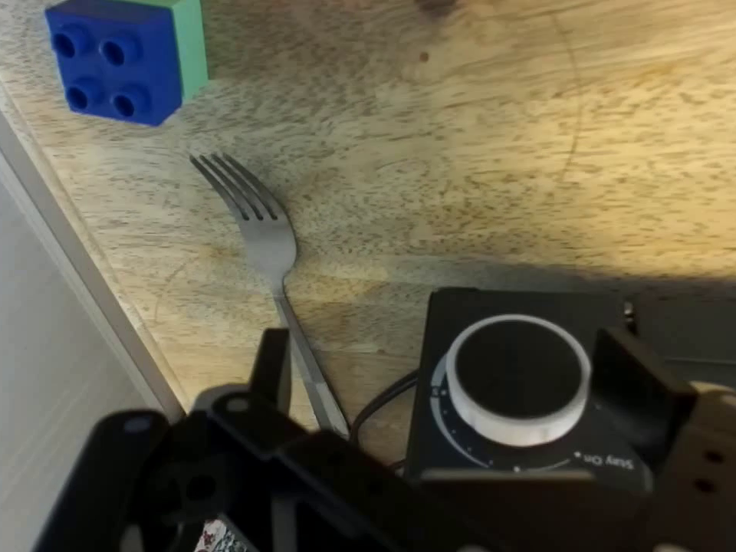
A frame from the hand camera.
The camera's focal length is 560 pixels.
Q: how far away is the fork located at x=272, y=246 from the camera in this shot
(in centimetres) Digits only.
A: 26.1
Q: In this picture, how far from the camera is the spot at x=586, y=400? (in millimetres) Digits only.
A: 173
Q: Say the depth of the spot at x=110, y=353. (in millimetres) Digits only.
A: 1758
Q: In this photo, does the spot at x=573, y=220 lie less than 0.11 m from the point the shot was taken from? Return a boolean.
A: False
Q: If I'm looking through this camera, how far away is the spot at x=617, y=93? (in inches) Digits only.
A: 7.4
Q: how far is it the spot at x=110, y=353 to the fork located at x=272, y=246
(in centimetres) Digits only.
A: 170.9
